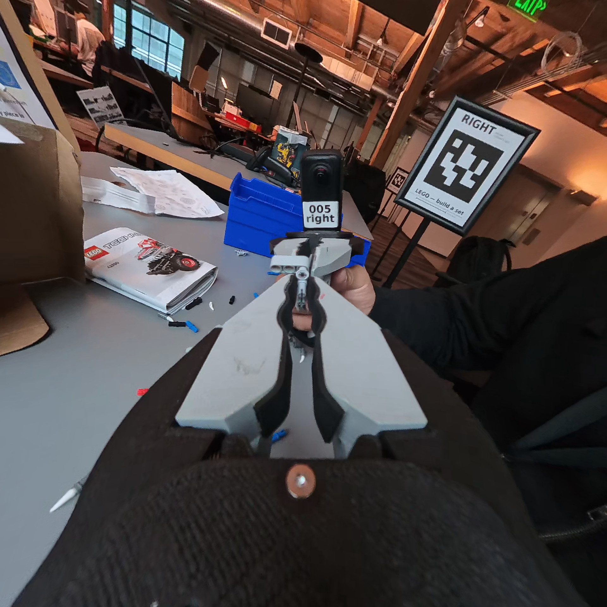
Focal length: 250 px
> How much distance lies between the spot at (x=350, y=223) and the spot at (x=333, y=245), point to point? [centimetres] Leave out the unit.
65.5
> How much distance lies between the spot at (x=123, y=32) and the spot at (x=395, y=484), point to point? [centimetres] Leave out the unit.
794.6
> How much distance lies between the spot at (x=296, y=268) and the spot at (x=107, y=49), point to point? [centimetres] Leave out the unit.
475.2
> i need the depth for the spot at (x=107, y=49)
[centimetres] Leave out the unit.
302.2
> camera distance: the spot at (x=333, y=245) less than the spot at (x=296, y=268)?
No
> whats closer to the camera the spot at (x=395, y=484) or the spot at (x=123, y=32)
spot at (x=395, y=484)
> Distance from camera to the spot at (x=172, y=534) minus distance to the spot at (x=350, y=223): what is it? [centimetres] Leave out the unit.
-76.3
